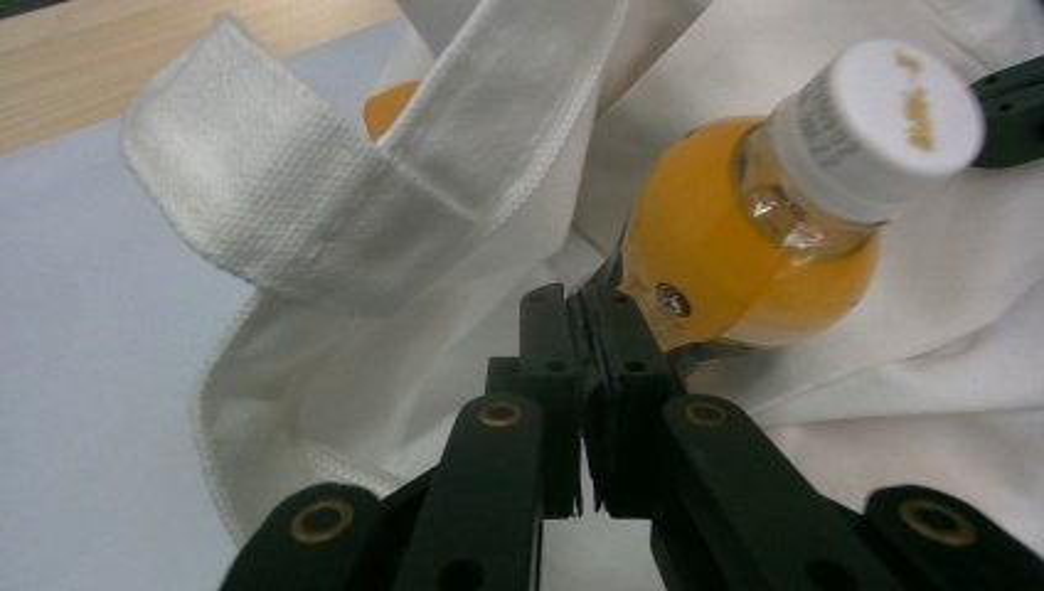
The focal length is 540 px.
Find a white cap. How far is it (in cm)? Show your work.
Position in the image: (880, 129)
Endpoints: (828, 67), (926, 191)
Size in the image = sqrt((926 - 828)^2 + (191 - 67)^2) = 158 px
Physical size: about 2.8 cm
Distance from the camera = focal length * physical size / size in the image = 540 * 2.8 / 158 = 9.6 cm
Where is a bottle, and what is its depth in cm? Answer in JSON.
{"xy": [774, 193], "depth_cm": 10.9}
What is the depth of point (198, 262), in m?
0.228
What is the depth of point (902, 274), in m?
0.192
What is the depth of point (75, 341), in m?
0.209
